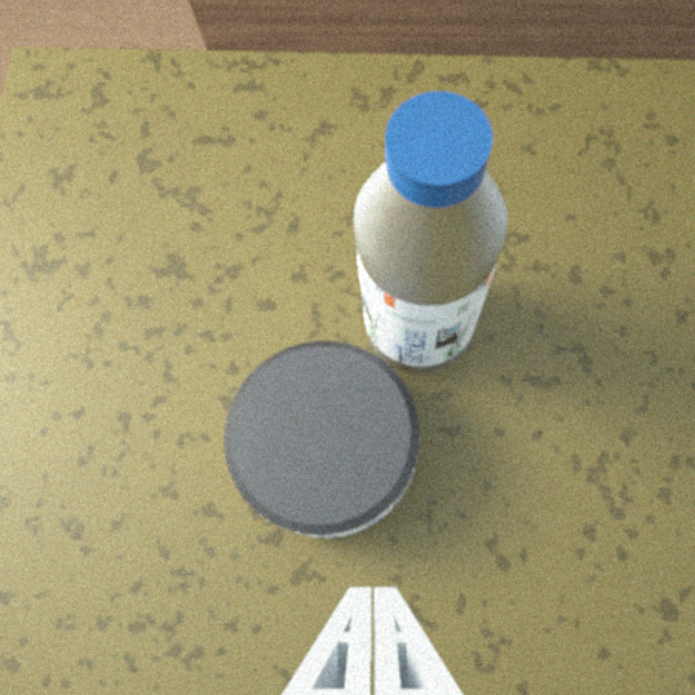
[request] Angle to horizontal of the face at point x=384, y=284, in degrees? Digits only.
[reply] 89
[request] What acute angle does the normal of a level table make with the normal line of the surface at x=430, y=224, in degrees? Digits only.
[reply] 67
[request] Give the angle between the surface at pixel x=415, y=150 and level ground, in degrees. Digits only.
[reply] 0
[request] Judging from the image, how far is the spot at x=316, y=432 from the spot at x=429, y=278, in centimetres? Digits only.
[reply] 9.9
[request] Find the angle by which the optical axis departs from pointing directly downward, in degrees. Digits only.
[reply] 18
